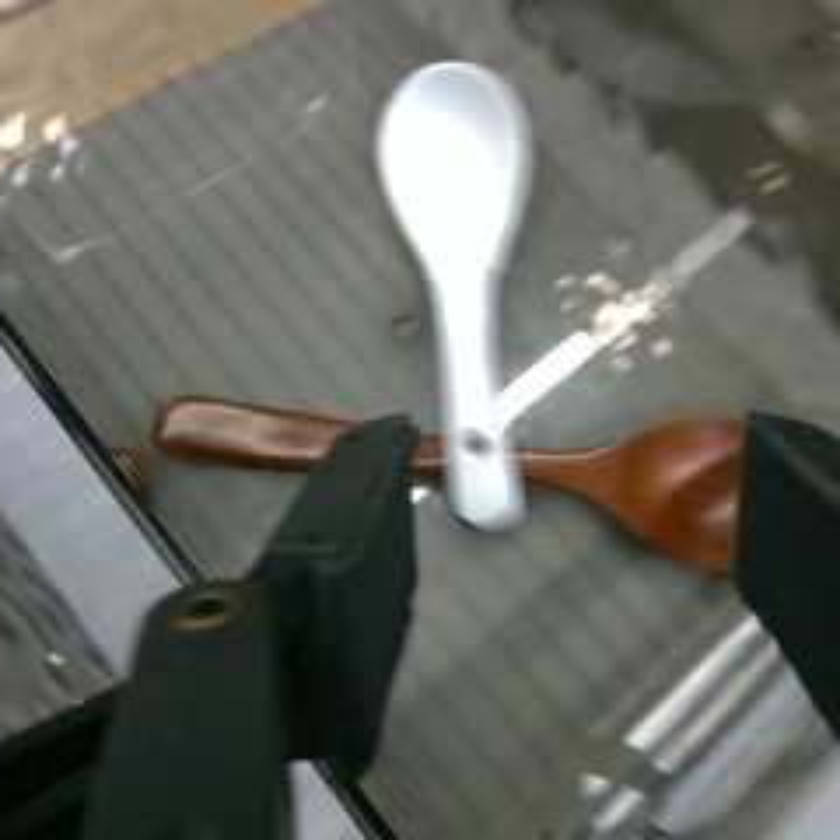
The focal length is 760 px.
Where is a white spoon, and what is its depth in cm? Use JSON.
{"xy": [453, 127], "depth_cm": 22.0}
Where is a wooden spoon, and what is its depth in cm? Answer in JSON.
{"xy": [659, 477], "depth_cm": 19.6}
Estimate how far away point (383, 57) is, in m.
0.251
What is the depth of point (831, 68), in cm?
27.6
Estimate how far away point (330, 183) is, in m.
0.232
